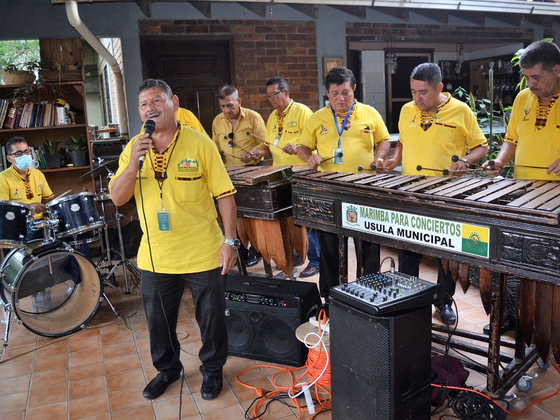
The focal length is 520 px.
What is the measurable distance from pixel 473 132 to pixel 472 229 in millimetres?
1349

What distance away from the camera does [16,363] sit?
11.6 feet

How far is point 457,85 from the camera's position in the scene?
925cm

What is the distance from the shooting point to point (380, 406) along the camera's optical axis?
219 centimetres

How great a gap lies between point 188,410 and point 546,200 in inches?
79.9

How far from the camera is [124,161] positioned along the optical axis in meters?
2.70

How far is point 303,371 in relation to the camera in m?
3.08

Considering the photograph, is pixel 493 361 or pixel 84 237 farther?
pixel 84 237

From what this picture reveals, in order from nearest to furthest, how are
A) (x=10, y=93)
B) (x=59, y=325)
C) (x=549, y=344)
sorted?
1. (x=549, y=344)
2. (x=59, y=325)
3. (x=10, y=93)

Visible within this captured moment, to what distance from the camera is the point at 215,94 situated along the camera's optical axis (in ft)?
21.1

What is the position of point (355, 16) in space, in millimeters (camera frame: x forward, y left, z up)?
(6721, -974, 2500)

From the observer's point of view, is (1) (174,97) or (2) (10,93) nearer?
(1) (174,97)

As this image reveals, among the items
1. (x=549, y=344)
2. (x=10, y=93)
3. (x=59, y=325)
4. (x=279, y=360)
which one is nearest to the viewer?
(x=549, y=344)

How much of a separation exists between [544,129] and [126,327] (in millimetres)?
3194

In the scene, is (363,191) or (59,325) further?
(59,325)

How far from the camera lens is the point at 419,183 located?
2645 millimetres

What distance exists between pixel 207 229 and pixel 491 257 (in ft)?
4.57

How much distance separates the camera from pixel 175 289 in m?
2.84

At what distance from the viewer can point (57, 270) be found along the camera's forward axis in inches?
157

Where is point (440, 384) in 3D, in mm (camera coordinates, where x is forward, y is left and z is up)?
(2665, -825, -899)

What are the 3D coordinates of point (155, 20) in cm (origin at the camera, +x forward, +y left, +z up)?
(589, 139, 212)

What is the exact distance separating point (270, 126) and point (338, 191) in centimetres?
234

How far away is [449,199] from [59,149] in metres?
4.94
